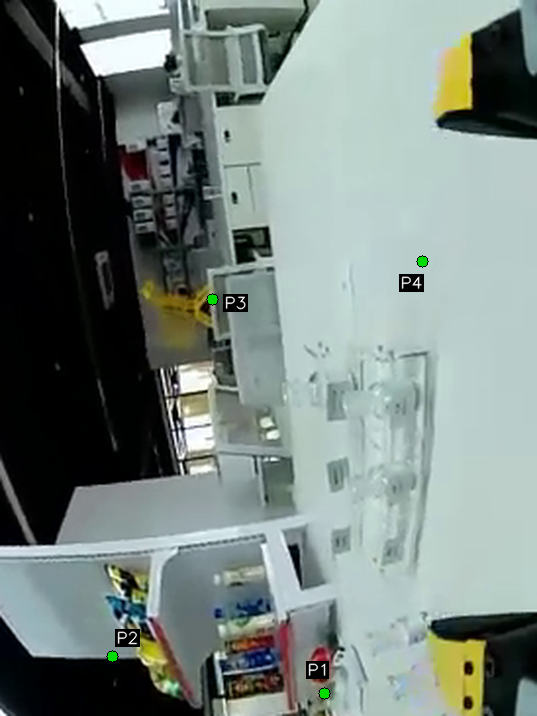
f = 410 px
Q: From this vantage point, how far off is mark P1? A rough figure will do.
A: 4 feet
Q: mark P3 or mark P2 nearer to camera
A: mark P2
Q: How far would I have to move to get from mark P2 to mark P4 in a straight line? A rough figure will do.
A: 6 feet
